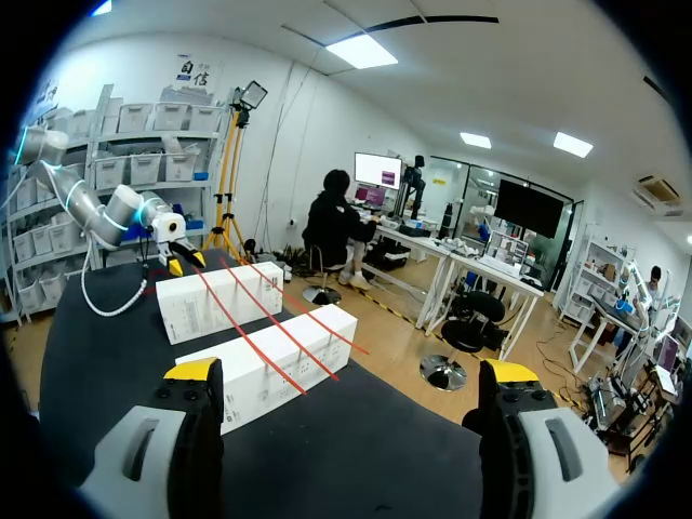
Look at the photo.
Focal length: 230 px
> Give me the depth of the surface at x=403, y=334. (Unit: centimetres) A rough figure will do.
Approx. 184cm
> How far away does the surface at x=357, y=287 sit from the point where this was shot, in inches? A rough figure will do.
Approx. 99in
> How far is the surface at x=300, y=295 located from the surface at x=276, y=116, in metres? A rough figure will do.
Approx. 2.12m
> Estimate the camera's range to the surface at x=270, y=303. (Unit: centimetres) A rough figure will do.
Approx. 49cm
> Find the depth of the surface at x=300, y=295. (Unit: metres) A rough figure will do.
Approx. 2.14m
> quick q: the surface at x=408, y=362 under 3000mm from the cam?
Yes
